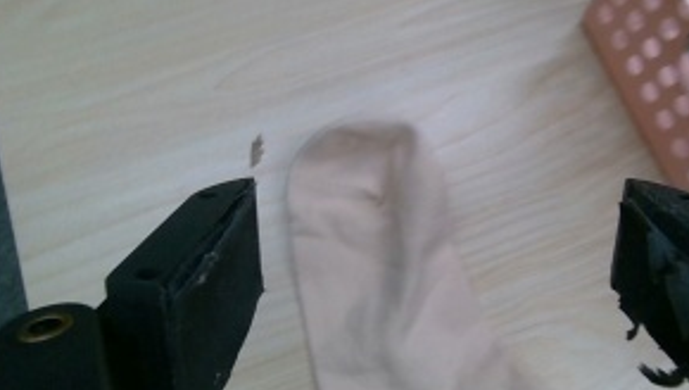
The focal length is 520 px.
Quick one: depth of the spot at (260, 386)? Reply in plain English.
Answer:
I'd estimate 222 mm.
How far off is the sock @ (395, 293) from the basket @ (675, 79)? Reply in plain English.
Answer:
About 154 mm.
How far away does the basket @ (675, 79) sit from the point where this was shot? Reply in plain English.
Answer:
Close to 209 mm.
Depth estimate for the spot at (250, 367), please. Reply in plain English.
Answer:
Close to 224 mm.
